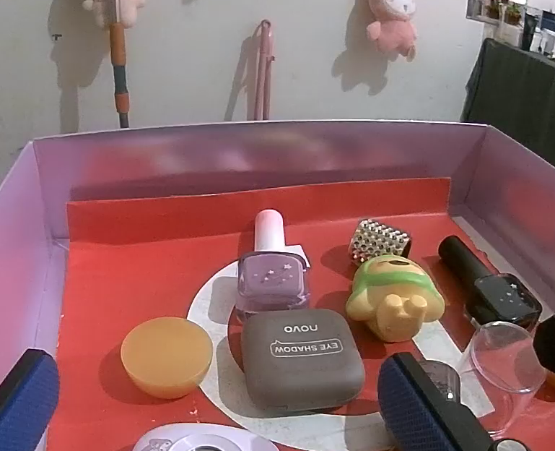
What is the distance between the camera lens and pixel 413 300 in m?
0.19

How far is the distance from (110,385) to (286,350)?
75mm

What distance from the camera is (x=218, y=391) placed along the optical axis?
0.18m

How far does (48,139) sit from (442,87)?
55.17 inches

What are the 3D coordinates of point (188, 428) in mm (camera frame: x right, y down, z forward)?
(-28, 67, 134)

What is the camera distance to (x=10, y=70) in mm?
949

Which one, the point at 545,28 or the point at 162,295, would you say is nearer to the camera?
the point at 162,295

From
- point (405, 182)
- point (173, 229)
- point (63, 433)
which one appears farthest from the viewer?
point (405, 182)

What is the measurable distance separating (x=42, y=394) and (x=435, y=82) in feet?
4.86

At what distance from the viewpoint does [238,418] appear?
165 millimetres

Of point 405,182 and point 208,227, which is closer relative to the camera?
point 208,227

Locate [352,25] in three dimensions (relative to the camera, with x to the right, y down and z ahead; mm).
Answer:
(228, -566, 1175)

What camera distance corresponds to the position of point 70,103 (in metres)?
1.05

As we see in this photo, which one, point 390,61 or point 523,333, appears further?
point 390,61

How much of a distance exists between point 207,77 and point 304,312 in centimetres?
105.0

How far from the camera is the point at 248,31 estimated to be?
3.608 feet

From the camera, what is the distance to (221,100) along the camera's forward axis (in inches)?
46.60

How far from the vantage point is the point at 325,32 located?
45.82 inches

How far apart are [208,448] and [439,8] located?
4.682 feet

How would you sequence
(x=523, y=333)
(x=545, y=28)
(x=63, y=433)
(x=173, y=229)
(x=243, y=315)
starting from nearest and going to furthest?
(x=63, y=433) → (x=523, y=333) → (x=243, y=315) → (x=173, y=229) → (x=545, y=28)

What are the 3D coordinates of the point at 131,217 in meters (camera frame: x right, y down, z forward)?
(-0.083, -0.005, 0.245)

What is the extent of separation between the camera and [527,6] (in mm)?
1235

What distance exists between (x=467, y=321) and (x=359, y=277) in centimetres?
7.3
